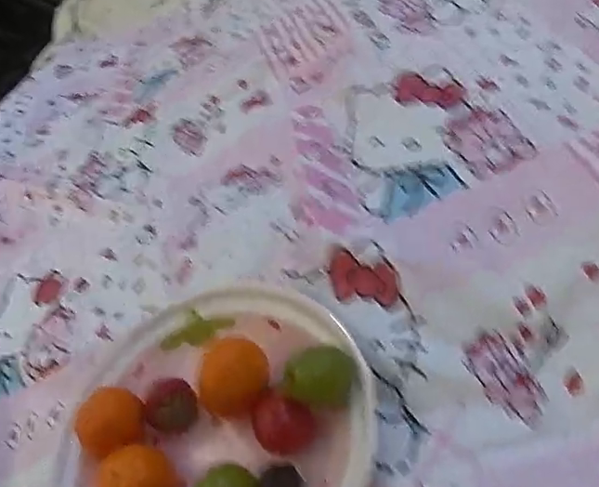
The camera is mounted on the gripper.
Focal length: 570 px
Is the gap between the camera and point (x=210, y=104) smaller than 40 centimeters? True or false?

False

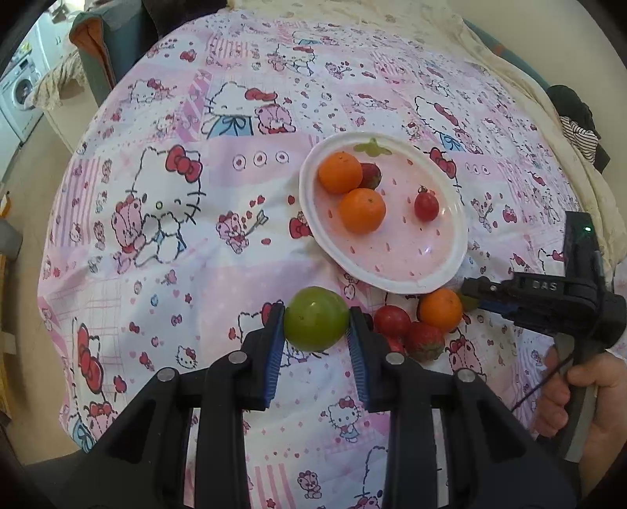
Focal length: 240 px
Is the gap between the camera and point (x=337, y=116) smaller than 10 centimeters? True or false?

False

